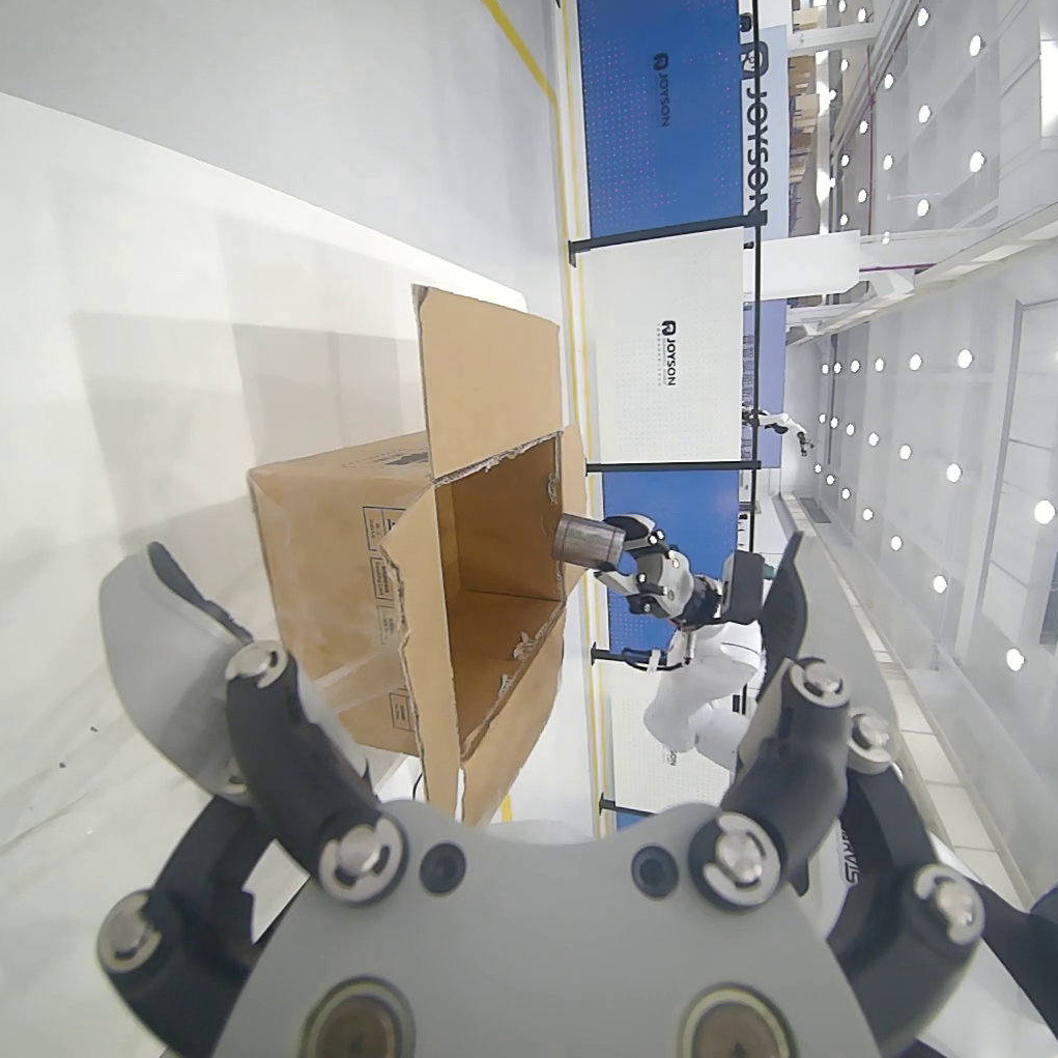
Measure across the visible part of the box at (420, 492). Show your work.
Real span ≈ 35.1 cm
Endpoints: (369, 744), (461, 298)
Span in pixels = √((461 - 369)² + (744 - 298)²) = 455 px
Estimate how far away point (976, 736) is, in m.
4.886
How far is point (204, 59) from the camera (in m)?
0.921
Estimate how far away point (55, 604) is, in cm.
25.5
